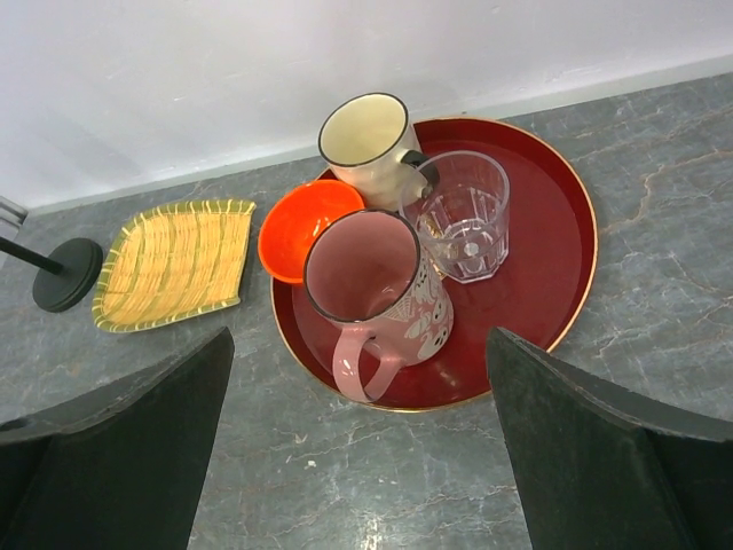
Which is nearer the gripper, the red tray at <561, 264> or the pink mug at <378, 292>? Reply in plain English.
The closer one is the pink mug.
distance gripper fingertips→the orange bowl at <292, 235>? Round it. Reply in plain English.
Looks like 0.31 m.
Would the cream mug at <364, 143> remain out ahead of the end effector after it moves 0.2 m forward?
Yes
